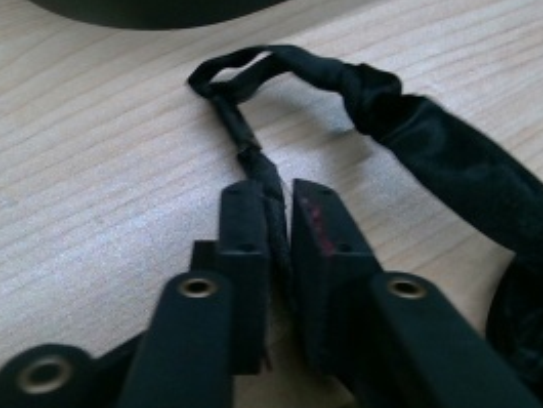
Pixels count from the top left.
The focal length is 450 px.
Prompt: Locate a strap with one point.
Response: (248, 140)

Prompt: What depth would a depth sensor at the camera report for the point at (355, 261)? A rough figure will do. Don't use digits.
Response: eight centimetres

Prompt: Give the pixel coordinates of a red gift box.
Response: not in view

